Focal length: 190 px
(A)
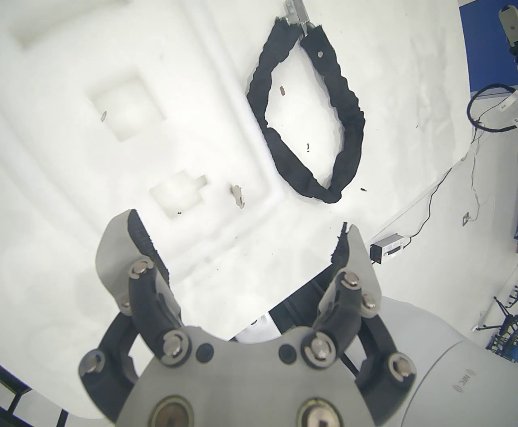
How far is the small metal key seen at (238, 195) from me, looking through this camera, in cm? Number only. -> 24.5
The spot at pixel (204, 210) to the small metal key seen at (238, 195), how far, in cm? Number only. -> 4.7
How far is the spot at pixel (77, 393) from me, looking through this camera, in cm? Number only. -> 22.8
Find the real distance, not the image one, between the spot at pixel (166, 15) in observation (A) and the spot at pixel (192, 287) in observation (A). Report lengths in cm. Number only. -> 30.8
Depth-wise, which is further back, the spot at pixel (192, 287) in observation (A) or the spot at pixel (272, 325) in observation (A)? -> spot at pixel (272, 325) in observation (A)
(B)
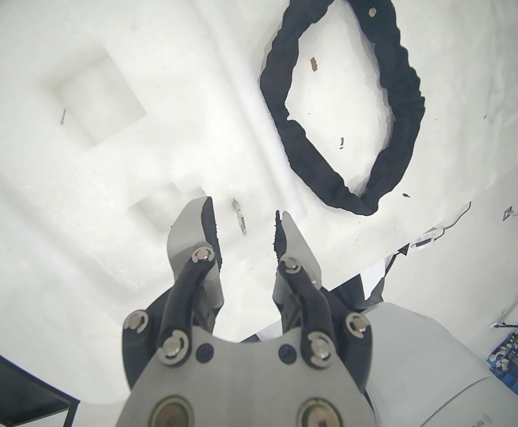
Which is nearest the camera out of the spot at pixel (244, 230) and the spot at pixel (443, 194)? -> spot at pixel (244, 230)
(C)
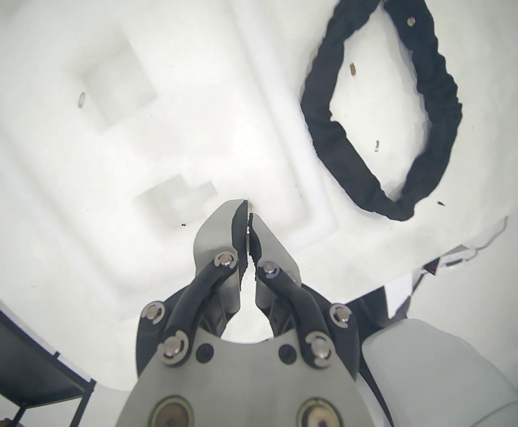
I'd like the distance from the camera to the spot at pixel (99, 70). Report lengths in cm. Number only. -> 14.9
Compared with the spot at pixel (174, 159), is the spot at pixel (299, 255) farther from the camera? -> yes
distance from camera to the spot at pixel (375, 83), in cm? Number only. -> 18.5
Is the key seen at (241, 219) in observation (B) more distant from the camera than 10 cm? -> yes
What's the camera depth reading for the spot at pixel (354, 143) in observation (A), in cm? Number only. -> 28.4
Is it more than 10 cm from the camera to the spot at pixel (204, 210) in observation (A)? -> yes
